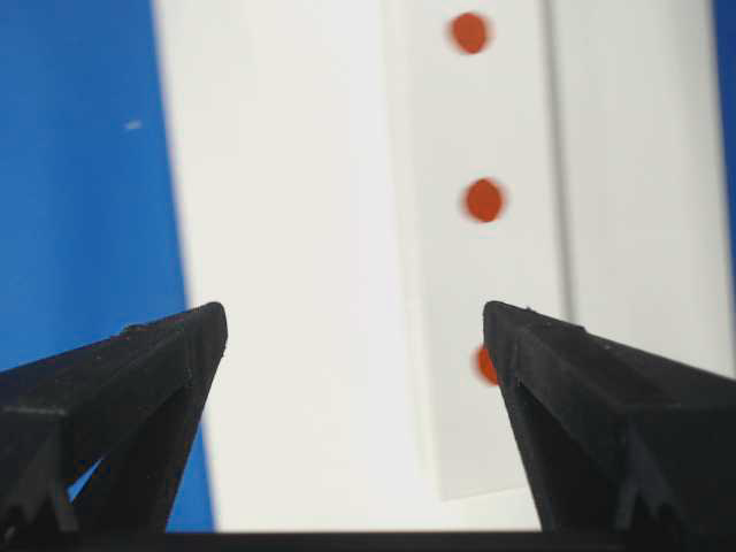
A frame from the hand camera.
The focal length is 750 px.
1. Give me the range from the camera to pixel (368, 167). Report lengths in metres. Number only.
0.286
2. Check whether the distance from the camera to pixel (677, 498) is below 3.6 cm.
no
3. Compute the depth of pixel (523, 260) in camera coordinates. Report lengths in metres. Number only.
0.295
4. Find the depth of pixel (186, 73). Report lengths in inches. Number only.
10.8
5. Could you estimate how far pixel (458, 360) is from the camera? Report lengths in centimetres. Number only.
29.3
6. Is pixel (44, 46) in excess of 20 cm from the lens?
yes
